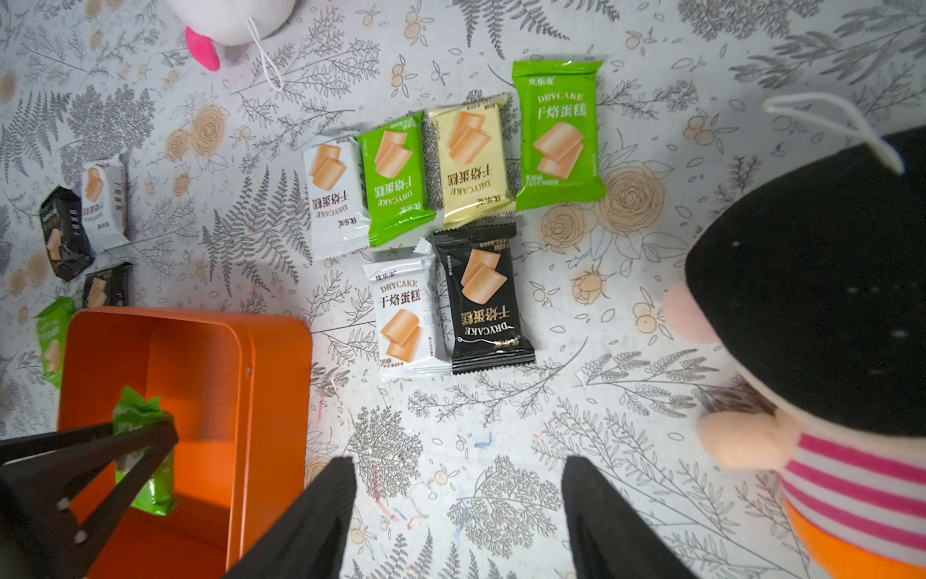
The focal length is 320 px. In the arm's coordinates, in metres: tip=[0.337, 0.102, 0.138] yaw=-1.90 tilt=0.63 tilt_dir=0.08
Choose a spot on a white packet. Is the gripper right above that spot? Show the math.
White packet: pixel (410, 334)
Going straight down, the gripper lands at: (512, 394)
Error right in the picture ≈ -0.066 m
Error up in the picture ≈ 0.035 m
Picture right, in the arm's axes = (cos(yaw), sin(yaw)) = (cos(-1.90), sin(-1.90)) = (-0.323, -0.946)
Picture up, in the arm's axes = (-sin(yaw), cos(yaw)) = (0.946, -0.323)
Move = error right × picture right + error up × picture up = -0.066 × (-0.323, -0.946) + 0.035 × (0.946, -0.323) = (0.054, 0.051) m
New position = tip + move = (0.337, 0.102) + (0.054, 0.051) = (0.391, 0.153) m
Distance to move = √(0.054² + 0.051²) = 0.074 m
Lined up (within 0.02 m)? 0.074 ≥ 0.02, so no
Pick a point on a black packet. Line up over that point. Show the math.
Black packet: pixel (490, 342)
Going straight down, the gripper lands at: (512, 394)
Error right in the picture ≈ -0.012 m
Error up in the picture ≈ 0.031 m
Picture right, in the arm's axes = (cos(yaw), sin(yaw)) = (cos(-1.90), sin(-1.90)) = (-0.323, -0.946)
Picture up, in the arm's axes = (-sin(yaw), cos(yaw)) = (0.946, -0.323)
Move = error right × picture right + error up × picture up = -0.012 × (-0.323, -0.946) + 0.031 × (0.946, -0.323) = (0.033, 0.001) m
New position = tip + move = (0.337, 0.102) + (0.033, 0.001) = (0.370, 0.103) m
Distance to move = √(0.033² + 0.001²) = 0.033 m
Lined up before moving (within 0.02 m)? 0.033 ≥ 0.02, so no
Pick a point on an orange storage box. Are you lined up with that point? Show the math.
Orange storage box: pixel (226, 366)
Going straight down, the gripper lands at: (512, 394)
Error right in the picture ≈ -0.243 m
Error up in the picture ≈ 0.006 m
Picture right, in the arm's axes = (cos(yaw), sin(yaw)) = (cos(-1.90), sin(-1.90)) = (-0.323, -0.946)
Picture up, in the arm's axes = (-sin(yaw), cos(yaw)) = (0.946, -0.323)
Move = error right × picture right + error up × picture up = -0.243 × (-0.323, -0.946) + 0.006 × (0.946, -0.323) = (0.084, 0.228) m
New position = tip + move = (0.337, 0.102) + (0.084, 0.228) = (0.421, 0.330) m
Distance to move = √(0.084² + 0.228²) = 0.243 m
Lined up (within 0.02 m)? 0.243 ≥ 0.02, so no
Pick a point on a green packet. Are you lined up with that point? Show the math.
Green packet: pixel (561, 175)
Going straight down, the gripper lands at: (512, 394)
Error right in the picture ≈ 0.033 m
Error up in the picture ≈ 0.123 m
Picture right, in the arm's axes = (cos(yaw), sin(yaw)) = (cos(-1.90), sin(-1.90)) = (-0.323, -0.946)
Picture up, in the arm's axes = (-sin(yaw), cos(yaw)) = (0.946, -0.323)
Move = error right × picture right + error up × picture up = 0.033 × (-0.323, -0.946) + 0.123 × (0.946, -0.323) = (0.106, -0.071) m
New position = tip + move = (0.337, 0.102) + (0.106, -0.071) = (0.443, 0.031) m
Distance to move = √(0.106² + (-0.071)²) = 0.128 m
Lined up (within 0.02 m)? 0.128 ≥ 0.02, so no
